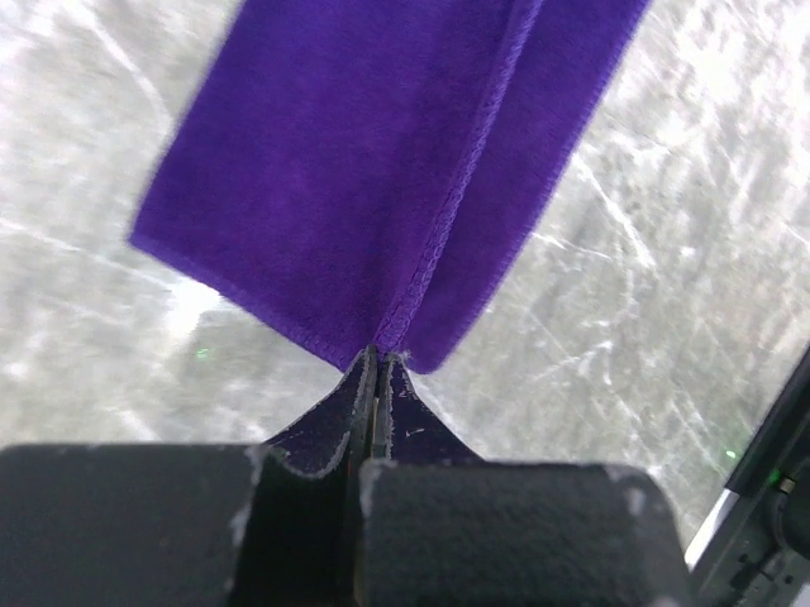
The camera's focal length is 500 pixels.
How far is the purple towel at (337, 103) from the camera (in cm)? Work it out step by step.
Actual span ≈ 15.3 cm
Edge pixels: (224, 44), (541, 209)
Apparent span = sqrt((541 - 224)^2 + (209 - 44)^2) = 357 px
Distance = focal length * actual span / apparent span = 500 * 15.3 / 357 = 21.4 cm
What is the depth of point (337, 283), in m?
0.219
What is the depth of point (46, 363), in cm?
20.6
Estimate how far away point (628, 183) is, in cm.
24.3
